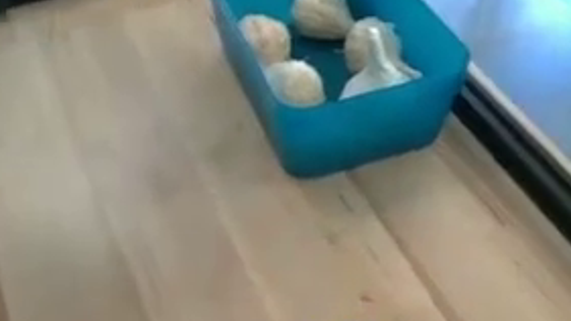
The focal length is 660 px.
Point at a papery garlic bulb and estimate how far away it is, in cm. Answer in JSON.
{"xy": [322, 17], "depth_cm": 49.4}
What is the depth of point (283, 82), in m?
0.42
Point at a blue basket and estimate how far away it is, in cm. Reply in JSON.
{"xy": [336, 137], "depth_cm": 39.9}
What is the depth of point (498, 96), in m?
0.47
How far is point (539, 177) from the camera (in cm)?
40.8
